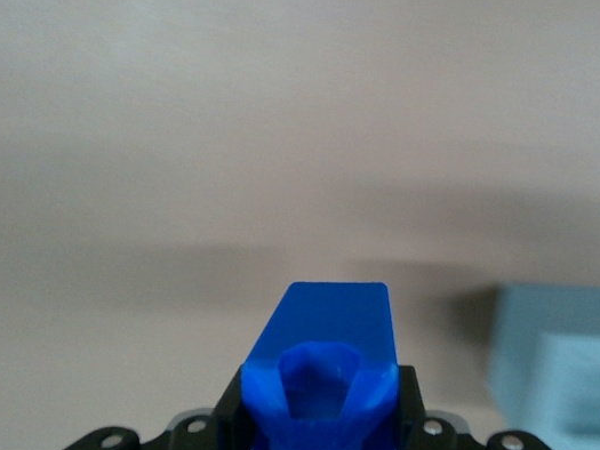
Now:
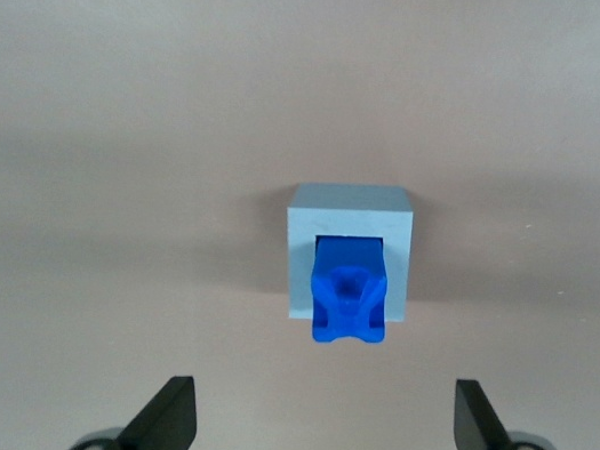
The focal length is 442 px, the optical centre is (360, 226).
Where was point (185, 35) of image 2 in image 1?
[397, 112]
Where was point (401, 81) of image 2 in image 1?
out of view
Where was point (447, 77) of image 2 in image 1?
out of view
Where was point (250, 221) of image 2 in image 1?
[442, 325]
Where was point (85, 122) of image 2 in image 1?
[260, 209]
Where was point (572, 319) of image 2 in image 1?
out of view
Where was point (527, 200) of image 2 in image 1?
out of view
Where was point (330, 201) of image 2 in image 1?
[587, 321]
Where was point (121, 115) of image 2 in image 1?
[306, 202]
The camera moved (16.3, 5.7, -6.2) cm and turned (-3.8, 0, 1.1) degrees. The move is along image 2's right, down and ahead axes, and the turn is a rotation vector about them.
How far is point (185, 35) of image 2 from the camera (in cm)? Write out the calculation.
Same point in image 1: (397, 112)
Lens distortion: small
Corrected for the turn = (397, 112) rotated by (3.8, 0, -1.1) degrees = (395, 79)
Shift in x = 395 − 185 = 210 px
Pixels from centre = 395 − 360 = 35 px
Depth = (focal length × move right − pixels from centre × move ahead) ÷ shift = (442 × 16.3 − 35 × (-6.2)) ÷ 210 = (7204.6 − (-217)) ÷ 210 = 7421.6 ÷ 210 = 35.3 cm
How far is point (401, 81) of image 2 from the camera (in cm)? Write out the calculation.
Same point in image 1: out of view, so can't triangulate
Depth by eye ≈ 36.5 cm
